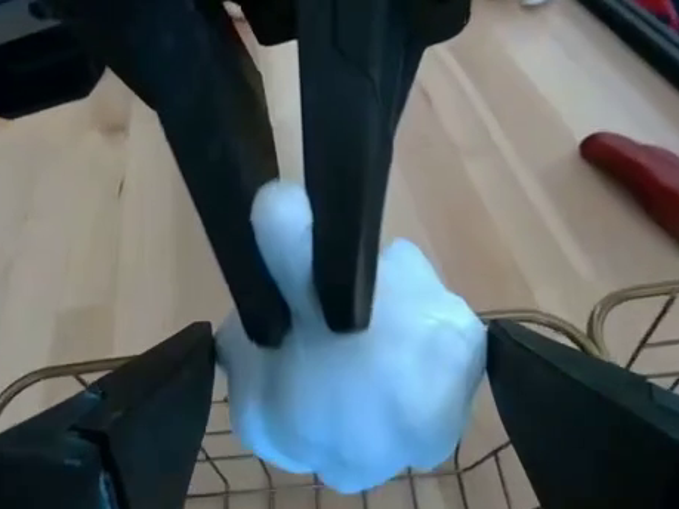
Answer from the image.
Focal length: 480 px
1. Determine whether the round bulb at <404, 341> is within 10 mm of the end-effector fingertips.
No.
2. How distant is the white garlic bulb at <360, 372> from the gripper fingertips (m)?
Roughly 0.024 m.
